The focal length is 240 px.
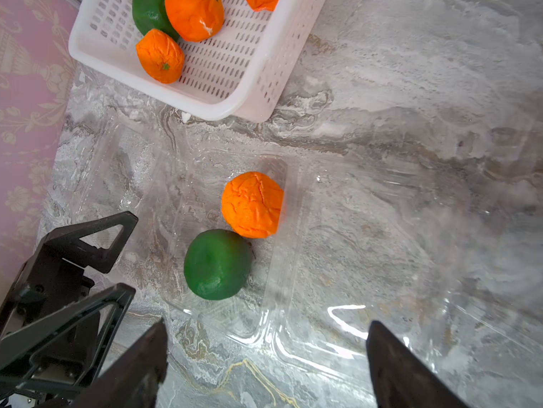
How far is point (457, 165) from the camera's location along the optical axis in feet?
0.716

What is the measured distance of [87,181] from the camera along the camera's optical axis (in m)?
0.452

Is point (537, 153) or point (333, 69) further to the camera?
point (333, 69)

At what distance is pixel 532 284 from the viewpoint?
0.621 feet

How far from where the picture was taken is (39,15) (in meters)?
0.517

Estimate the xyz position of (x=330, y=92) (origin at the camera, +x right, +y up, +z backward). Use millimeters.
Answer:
(67, 120, -276)

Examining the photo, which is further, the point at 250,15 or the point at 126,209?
the point at 126,209

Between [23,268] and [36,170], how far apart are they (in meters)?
0.479

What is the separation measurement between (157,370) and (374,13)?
35.0 centimetres

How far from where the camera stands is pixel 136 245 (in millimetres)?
371

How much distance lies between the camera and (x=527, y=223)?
195 mm

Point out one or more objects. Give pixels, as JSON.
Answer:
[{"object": "open clear container", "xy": [176, 211]}]

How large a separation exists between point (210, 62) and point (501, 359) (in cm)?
43.9

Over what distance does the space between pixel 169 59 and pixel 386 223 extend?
1.154 ft

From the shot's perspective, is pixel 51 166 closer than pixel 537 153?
No

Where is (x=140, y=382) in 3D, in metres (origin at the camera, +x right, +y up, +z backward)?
(-0.044, -0.055, -0.079)

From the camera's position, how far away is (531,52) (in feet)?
0.683

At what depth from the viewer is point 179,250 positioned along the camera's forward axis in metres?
0.334
